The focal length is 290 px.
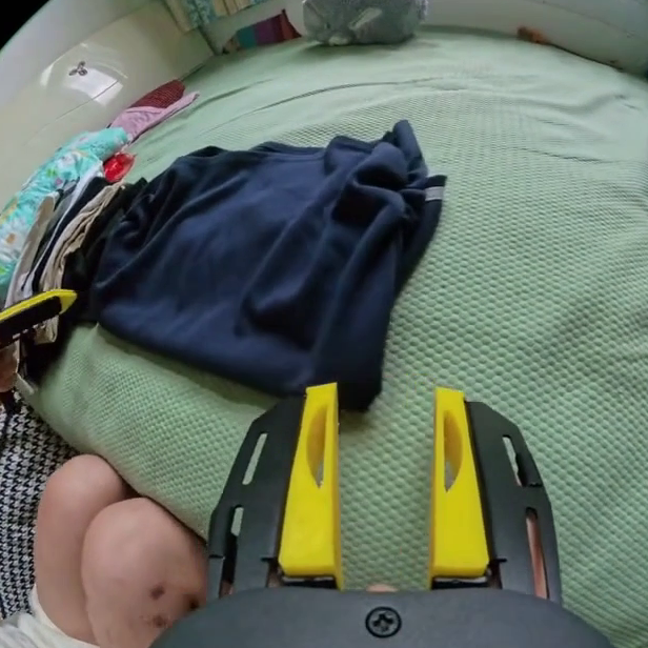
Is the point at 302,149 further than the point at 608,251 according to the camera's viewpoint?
Yes

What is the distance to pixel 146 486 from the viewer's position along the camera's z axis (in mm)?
293

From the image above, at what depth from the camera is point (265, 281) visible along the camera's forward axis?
1.038 ft

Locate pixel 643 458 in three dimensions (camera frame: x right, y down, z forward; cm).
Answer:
(27.2, 9.9, 13.0)

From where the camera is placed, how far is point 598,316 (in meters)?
0.194

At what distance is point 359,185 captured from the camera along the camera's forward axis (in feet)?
0.983

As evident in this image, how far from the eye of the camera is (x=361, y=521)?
0.193 metres

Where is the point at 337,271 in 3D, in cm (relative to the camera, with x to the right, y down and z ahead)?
(1.2, -5.1, 29.1)

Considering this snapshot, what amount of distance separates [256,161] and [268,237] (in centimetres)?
20.2

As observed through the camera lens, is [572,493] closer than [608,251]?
Yes

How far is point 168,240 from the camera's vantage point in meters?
0.434

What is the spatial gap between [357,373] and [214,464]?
169 mm

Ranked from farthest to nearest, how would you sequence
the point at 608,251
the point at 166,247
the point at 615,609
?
the point at 166,247 > the point at 608,251 > the point at 615,609

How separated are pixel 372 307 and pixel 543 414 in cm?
17.1

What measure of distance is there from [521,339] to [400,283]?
122 mm

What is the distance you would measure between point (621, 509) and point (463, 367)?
0.642 ft

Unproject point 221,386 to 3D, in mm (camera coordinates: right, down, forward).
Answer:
(-109, 60, 299)

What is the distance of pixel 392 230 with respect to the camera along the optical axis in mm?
275

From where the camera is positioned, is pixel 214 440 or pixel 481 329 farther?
pixel 214 440

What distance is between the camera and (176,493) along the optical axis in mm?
270

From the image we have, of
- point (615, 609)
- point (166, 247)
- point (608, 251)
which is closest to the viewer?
point (615, 609)

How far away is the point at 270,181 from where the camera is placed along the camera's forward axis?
41.6cm

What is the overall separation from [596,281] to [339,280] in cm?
25.6
